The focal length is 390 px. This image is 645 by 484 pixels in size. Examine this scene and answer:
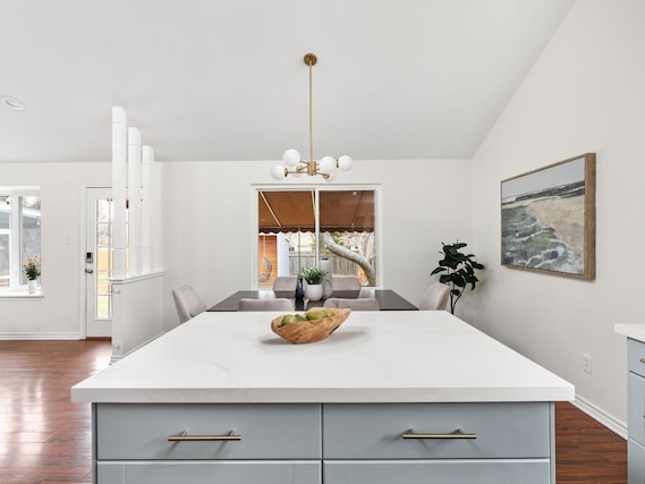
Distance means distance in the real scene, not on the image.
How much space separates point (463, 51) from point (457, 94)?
510 millimetres

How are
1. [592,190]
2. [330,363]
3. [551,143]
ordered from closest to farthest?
[330,363] → [592,190] → [551,143]

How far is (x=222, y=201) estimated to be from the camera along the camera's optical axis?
4.73 meters

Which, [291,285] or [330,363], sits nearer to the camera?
[330,363]

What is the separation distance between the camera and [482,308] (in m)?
4.33

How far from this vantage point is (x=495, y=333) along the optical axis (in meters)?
4.00

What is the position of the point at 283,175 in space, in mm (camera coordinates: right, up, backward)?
(-297, 518, -3045)

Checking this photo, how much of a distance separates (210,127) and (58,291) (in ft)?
9.15

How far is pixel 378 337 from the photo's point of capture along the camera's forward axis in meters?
1.33

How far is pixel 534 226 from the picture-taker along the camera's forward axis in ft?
10.4

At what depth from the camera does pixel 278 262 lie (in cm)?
491

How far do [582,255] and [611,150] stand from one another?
0.69 meters

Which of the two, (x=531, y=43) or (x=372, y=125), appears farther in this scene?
(x=372, y=125)

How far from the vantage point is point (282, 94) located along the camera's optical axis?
12.1 ft

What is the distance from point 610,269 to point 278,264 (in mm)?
3432

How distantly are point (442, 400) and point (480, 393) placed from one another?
0.27ft

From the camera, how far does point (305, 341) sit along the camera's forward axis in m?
1.23

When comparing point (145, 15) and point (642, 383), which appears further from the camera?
point (145, 15)

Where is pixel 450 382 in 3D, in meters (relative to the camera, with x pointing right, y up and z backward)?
(0.29, -0.32, -0.87)

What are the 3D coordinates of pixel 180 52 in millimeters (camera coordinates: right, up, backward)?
(-1151, 1540, -3214)

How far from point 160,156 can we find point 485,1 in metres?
3.64

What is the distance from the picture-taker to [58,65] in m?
3.30

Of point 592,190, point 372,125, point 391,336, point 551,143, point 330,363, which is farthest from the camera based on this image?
point 372,125
